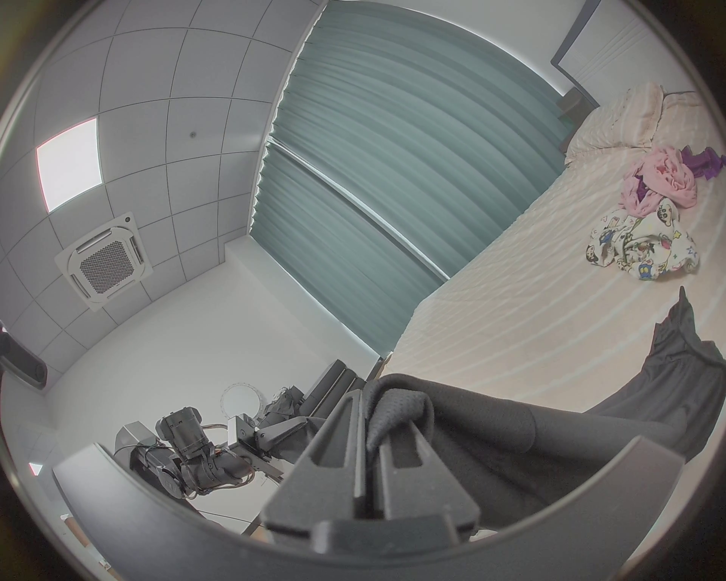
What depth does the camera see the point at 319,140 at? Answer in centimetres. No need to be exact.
163cm
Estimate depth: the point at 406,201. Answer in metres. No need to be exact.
1.58m
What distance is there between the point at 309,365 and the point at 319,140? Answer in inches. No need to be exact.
106in
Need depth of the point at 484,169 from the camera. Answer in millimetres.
1165mm
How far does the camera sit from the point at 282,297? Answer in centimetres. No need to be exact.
263cm
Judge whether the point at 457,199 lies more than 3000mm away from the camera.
no
